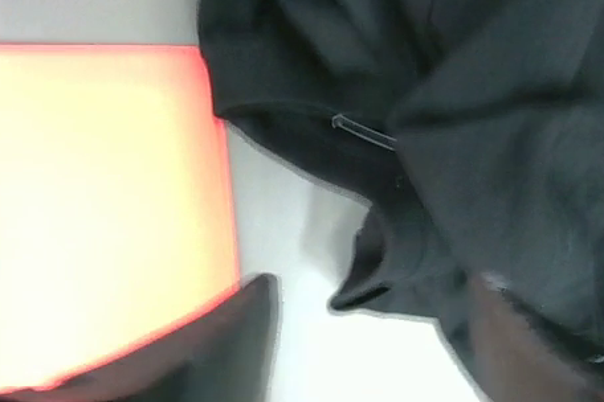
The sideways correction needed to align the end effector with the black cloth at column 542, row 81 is 56 mm right.
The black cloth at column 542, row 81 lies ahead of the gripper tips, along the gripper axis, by 65 mm.
